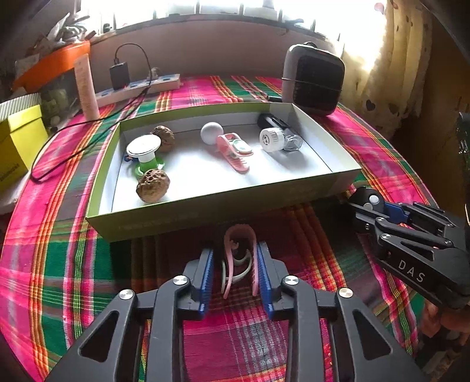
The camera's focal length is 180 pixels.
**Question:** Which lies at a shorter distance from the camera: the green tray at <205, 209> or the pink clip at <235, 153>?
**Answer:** The green tray.

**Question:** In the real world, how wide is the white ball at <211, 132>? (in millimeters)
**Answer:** Approx. 27 mm.

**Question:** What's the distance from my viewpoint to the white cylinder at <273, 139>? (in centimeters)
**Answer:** Approx. 18.4 cm.

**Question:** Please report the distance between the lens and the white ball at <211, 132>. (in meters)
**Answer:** Approx. 0.190 m.

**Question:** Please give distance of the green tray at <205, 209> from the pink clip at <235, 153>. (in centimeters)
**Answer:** Approx. 7.2 cm.

